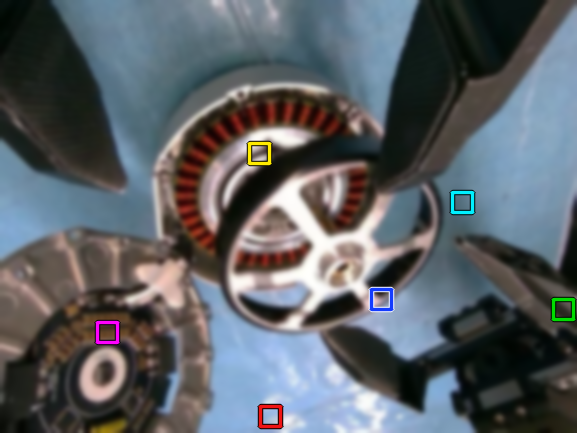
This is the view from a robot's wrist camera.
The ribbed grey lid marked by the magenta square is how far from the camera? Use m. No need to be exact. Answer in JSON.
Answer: {"estimate_m": 0.11}
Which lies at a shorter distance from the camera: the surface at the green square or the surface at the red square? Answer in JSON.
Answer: {"estimate": "surface at the green square"}
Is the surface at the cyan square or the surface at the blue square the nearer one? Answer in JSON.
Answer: {"estimate": "surface at the blue square"}
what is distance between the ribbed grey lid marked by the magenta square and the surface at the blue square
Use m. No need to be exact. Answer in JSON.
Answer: {"estimate_m": 0.10}
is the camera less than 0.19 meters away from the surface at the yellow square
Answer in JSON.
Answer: {"estimate": true}
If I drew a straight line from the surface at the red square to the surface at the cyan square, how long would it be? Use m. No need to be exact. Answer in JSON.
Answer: {"estimate_m": 0.25}
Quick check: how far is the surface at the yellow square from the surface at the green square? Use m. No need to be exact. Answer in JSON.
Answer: {"estimate_m": 0.13}
